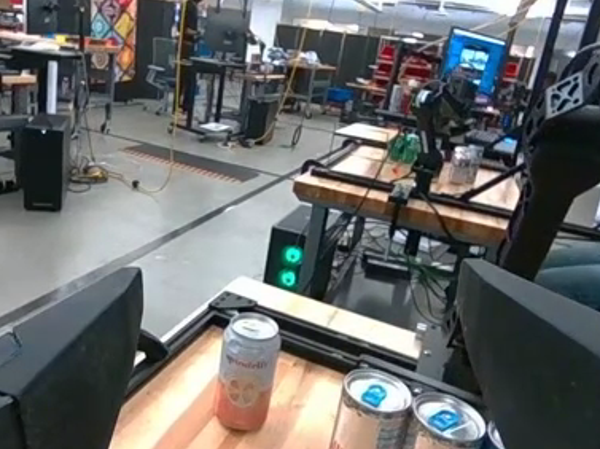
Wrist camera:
Would the gripper have to move left or right to meet the can at [368, 437]?
[1] right
[2] left
[1] right
What's the depth of the can at [368, 437] in this frame?
[1] 127.1cm
[2] 70.6cm
[3] 21.8cm
[4] 39.2cm
[4] 39.2cm
